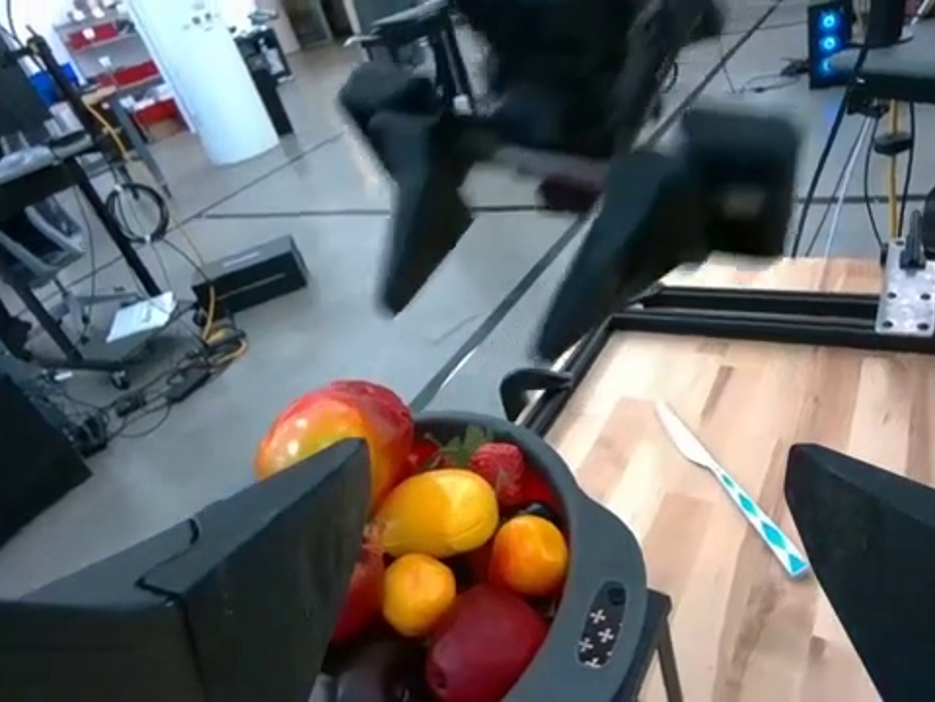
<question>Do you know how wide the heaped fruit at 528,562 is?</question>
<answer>3.1 centimetres</answer>
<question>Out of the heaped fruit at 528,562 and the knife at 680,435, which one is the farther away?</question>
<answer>The knife</answer>
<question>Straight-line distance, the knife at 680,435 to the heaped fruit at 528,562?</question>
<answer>37.3 centimetres</answer>
